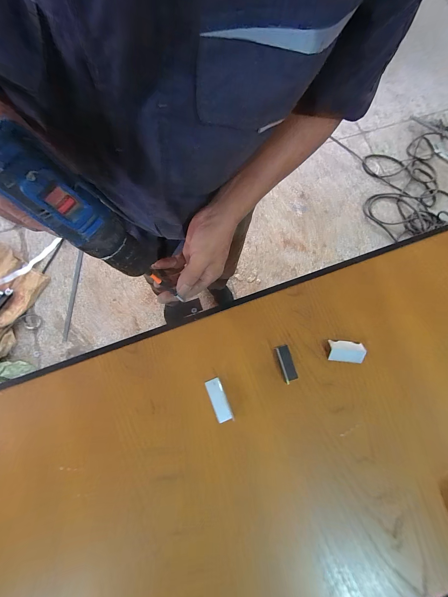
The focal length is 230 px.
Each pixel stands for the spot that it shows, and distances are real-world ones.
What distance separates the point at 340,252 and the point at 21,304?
1952mm

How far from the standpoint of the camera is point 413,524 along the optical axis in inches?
10.54

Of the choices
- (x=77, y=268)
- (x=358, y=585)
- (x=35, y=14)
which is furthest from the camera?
(x=77, y=268)

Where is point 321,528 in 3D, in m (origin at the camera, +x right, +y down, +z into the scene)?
(0.116, 0.275, 0.273)

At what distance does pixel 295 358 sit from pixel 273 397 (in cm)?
6.0

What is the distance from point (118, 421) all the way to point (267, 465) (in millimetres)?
202

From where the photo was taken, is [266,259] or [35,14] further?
[266,259]

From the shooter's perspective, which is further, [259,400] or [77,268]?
[77,268]

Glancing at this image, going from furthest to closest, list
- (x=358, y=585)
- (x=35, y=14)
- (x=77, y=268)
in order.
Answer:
(x=77, y=268) > (x=358, y=585) > (x=35, y=14)

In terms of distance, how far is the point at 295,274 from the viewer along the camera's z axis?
4.464 ft

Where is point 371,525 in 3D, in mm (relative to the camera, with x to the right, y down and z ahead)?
(173, 266, 268)

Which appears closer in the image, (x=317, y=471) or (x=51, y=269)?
(x=317, y=471)

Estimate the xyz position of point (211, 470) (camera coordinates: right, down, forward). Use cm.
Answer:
(-1.6, 21.8, 29.1)

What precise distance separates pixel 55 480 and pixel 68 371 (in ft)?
0.434

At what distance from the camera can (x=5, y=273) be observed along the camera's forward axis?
140.8cm

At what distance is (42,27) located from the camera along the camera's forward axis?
150 mm

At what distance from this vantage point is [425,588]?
253mm

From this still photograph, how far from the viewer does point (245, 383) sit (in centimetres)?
30.9

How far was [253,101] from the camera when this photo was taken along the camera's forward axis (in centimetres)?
18.6

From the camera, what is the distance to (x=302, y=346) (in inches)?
12.57

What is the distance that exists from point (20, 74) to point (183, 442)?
0.383 m

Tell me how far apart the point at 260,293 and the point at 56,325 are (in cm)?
145.1

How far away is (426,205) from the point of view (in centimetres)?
147.5
